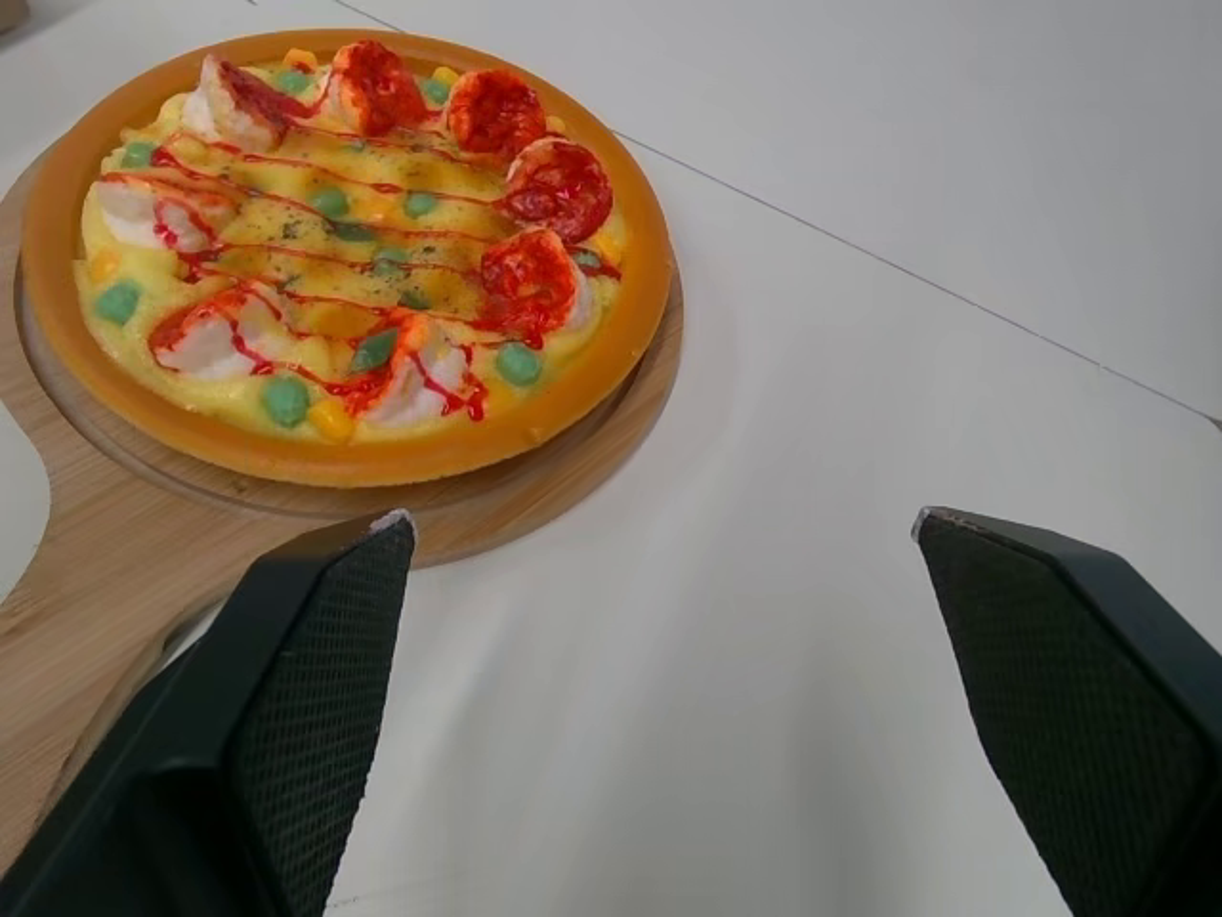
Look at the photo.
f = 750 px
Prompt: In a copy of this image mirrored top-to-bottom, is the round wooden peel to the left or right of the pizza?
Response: left

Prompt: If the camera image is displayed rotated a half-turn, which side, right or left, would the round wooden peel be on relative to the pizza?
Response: right

